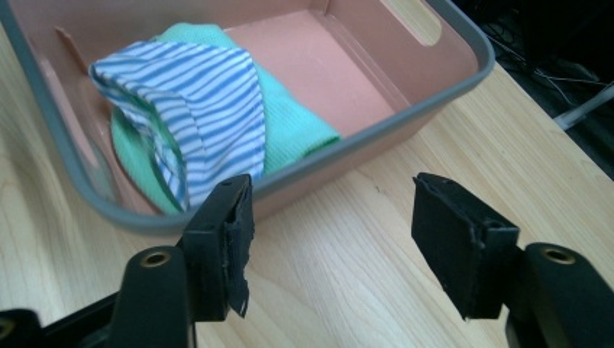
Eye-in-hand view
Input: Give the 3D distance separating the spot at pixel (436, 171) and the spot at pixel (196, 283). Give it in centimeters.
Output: 25.6 centimeters
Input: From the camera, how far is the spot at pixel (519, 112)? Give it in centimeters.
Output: 34.4 centimeters
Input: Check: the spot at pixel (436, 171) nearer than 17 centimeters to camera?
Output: No
